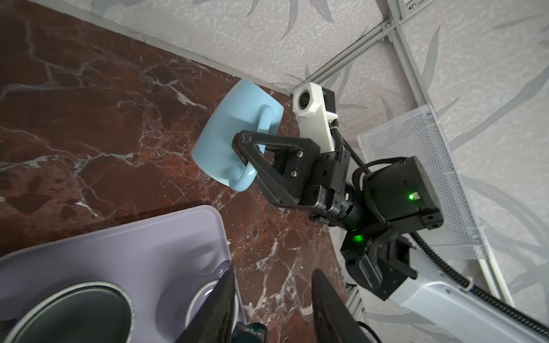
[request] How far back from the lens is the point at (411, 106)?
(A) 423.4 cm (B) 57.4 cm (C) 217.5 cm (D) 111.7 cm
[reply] B
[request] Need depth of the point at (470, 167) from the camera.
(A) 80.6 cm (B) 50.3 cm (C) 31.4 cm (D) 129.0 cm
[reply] B
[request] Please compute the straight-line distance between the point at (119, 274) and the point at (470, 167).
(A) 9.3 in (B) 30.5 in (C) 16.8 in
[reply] B
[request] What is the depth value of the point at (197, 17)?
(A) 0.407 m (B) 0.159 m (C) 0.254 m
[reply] A
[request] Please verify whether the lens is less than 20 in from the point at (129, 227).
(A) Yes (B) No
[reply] A
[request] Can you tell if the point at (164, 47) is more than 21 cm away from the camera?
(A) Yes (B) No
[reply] A
